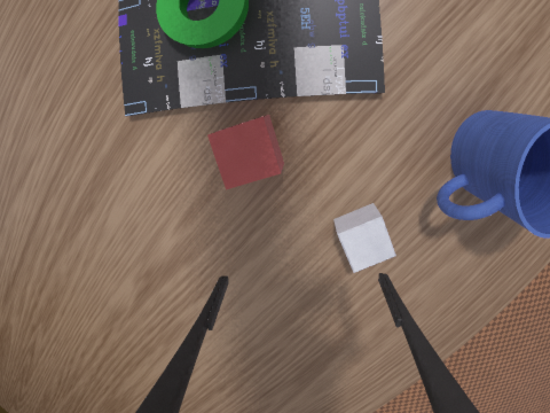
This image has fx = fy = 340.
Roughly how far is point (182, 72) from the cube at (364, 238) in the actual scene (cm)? 19.7
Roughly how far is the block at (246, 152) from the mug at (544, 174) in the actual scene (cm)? 24.6
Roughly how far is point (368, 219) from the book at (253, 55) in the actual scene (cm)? 15.7
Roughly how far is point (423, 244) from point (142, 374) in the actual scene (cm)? 36.3
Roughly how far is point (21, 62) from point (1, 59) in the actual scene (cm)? 3.6
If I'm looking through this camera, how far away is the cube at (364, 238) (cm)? 26.0
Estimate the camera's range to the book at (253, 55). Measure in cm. 25.0
